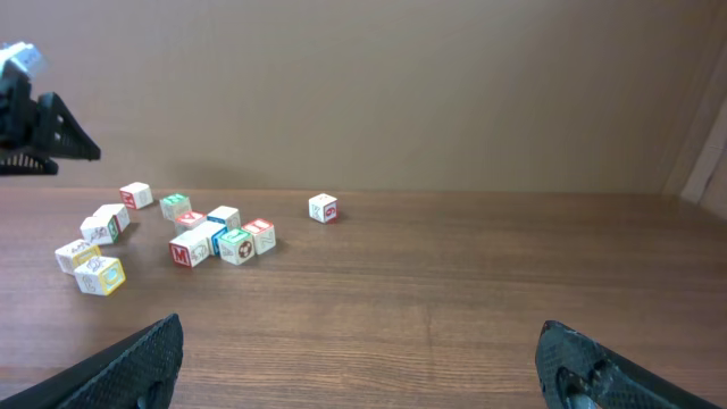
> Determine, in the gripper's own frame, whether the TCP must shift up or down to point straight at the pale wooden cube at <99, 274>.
down
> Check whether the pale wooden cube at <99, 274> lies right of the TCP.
no
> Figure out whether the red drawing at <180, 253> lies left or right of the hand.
left
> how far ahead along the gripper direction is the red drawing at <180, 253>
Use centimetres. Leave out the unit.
29.1
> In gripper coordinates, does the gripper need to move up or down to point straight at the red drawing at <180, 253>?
down
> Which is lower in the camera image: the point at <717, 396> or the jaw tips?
the point at <717, 396>
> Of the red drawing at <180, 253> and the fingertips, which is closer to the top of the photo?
the red drawing at <180, 253>
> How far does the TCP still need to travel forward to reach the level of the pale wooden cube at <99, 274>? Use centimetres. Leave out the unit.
23.6
